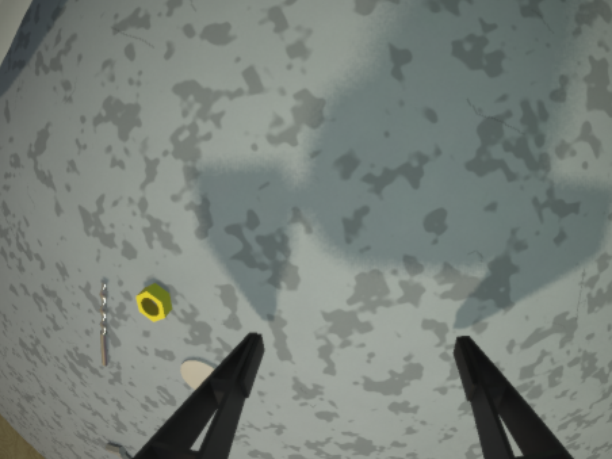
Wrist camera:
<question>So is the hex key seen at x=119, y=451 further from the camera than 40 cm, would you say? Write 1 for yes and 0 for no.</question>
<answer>0</answer>
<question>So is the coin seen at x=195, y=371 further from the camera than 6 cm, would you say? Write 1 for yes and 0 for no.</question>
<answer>1</answer>
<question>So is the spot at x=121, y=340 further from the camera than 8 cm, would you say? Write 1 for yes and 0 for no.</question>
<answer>1</answer>
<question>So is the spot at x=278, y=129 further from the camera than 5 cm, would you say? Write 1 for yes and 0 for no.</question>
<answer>1</answer>
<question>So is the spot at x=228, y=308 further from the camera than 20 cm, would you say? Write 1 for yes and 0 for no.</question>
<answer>0</answer>
